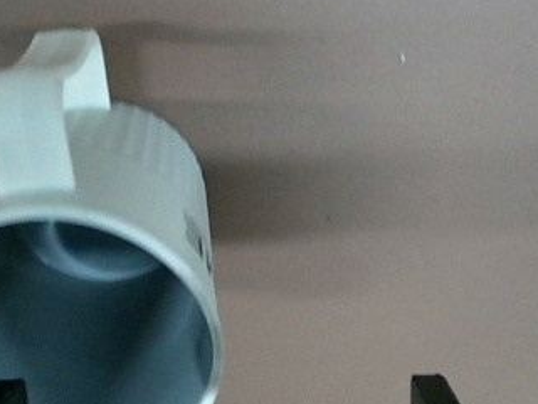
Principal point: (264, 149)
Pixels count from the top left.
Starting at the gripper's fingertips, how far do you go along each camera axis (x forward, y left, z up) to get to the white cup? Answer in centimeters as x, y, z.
(9.0, 6.7, 0.8)

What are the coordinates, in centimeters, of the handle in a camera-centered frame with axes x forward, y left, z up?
(16.6, 5.3, 1.8)

